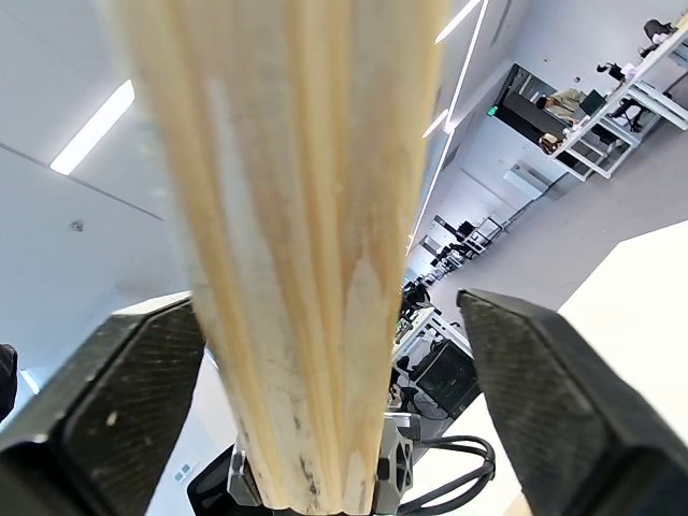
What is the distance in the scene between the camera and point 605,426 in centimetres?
6.9

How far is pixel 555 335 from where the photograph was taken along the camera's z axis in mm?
73

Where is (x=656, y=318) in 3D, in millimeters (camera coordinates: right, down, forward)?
(390, 49, 400)

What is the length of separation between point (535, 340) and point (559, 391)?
0.50 inches

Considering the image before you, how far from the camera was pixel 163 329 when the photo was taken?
0.253 ft

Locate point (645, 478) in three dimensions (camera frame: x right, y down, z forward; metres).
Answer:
(0.063, 0.041, 0.066)

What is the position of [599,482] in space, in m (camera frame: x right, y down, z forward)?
(0.053, 0.042, 0.066)

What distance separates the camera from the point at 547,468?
0.077m

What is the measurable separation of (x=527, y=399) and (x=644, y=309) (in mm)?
506

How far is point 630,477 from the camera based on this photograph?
6.6 cm

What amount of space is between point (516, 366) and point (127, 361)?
0.092 metres

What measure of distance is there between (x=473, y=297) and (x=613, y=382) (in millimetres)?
36

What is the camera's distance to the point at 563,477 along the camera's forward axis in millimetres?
72

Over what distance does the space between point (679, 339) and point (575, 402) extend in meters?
0.414

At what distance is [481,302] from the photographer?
92 mm

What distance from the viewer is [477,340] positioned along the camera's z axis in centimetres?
9.3

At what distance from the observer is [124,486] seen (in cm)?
8.4

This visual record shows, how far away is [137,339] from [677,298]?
55.5 cm
